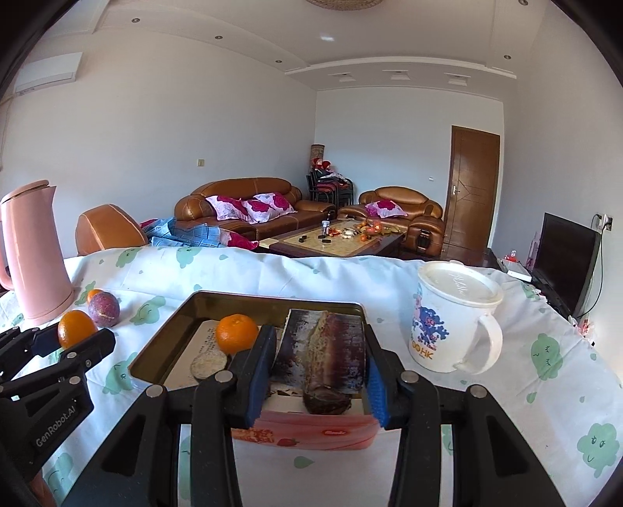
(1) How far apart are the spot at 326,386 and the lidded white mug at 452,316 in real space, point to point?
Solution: 0.5 feet
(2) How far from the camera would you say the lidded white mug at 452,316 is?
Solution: 0.6 feet
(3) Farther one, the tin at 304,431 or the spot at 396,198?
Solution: The spot at 396,198
